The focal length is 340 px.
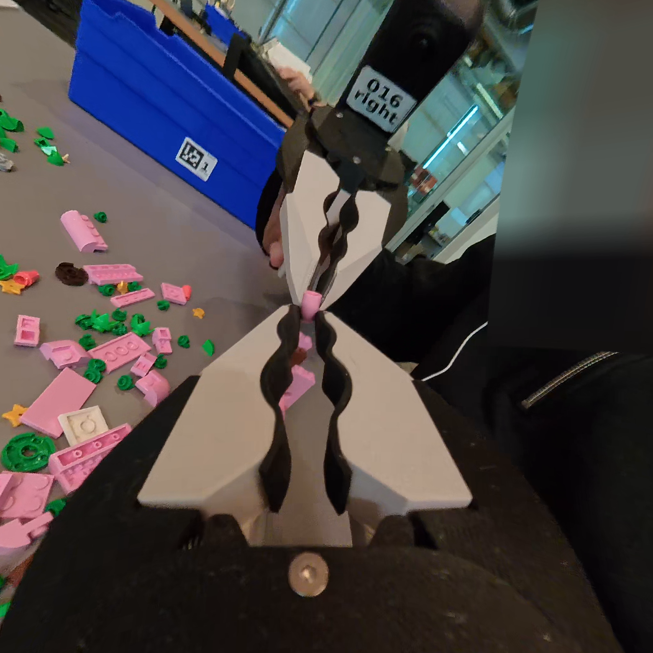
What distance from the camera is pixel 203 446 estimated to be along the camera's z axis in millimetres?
72

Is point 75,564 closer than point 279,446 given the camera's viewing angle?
Yes

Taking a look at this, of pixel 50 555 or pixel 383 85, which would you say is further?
pixel 383 85

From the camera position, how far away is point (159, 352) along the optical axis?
0.203 meters

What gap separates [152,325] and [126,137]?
0.970 feet

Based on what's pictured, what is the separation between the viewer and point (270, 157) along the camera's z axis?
1.339 feet

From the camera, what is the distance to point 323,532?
7.72 inches

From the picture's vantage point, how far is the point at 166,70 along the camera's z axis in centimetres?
35.1

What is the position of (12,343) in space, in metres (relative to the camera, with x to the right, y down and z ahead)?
(-0.149, 0.008, 0.152)

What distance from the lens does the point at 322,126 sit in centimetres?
21.7

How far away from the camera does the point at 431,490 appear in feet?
0.214

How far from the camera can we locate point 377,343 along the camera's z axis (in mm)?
435

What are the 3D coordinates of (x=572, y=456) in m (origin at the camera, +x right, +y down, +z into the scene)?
(0.164, 0.089, 0.230)

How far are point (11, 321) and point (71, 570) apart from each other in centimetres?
16.2

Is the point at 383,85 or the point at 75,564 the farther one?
the point at 383,85

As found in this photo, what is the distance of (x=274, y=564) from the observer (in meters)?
0.049

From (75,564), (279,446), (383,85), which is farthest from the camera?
(383,85)

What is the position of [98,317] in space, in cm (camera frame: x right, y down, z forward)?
(-12.8, -0.4, 18.4)

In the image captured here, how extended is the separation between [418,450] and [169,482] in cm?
5.2

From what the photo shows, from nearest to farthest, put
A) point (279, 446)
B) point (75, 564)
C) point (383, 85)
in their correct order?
1. point (75, 564)
2. point (279, 446)
3. point (383, 85)

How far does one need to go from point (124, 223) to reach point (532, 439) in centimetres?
36.4

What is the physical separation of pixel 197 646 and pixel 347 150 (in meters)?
0.236

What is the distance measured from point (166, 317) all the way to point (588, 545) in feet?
0.991
